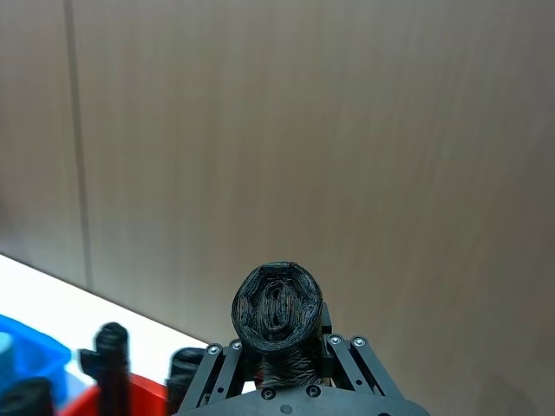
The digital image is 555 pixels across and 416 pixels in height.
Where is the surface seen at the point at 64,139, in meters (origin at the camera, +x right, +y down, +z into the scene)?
(-0.368, -0.120, 0.590)

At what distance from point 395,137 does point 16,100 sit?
0.65 meters

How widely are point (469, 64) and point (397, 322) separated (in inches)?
12.40

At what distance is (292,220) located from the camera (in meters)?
0.46

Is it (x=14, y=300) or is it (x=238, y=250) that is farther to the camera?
(x=14, y=300)

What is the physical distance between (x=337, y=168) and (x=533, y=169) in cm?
20.0

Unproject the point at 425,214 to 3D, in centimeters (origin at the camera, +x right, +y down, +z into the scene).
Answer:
(17.2, 0.7, 39.3)

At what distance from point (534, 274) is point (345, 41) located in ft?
1.07

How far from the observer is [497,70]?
0.33 m

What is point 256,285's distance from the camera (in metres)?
0.14

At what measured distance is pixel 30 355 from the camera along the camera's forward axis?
0.46 meters

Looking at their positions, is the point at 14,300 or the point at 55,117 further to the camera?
the point at 14,300

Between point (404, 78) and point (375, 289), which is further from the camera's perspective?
point (375, 289)

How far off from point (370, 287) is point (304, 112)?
240 millimetres

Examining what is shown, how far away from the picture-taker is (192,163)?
501 millimetres

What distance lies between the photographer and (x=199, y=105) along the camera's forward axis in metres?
0.47

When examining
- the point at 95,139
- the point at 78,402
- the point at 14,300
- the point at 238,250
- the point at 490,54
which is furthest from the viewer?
the point at 14,300

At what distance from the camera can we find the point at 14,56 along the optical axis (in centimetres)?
57.9

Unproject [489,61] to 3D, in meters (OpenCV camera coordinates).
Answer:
(0.207, -0.143, 0.328)

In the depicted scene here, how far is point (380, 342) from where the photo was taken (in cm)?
46.4

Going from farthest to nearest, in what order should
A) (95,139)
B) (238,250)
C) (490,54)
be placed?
(95,139) → (238,250) → (490,54)

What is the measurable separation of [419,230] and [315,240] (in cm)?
13.1

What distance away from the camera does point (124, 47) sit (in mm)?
492
